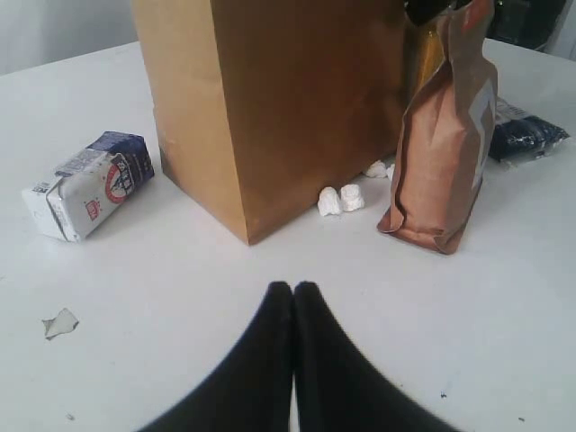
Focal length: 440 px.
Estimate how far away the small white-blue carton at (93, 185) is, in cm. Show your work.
Actual size: about 10.9 cm
Edges: (38, 225), (146, 148)
Size in pixels = sqrt((146 - 38)^2 + (225 - 148)^2) = 133 px
Distance = focal length * actual size / size in pixels = 440 * 10.9 / 133 = 36.1 cm
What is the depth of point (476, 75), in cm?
32.4
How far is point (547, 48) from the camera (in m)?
2.076
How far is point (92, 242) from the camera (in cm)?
36.7
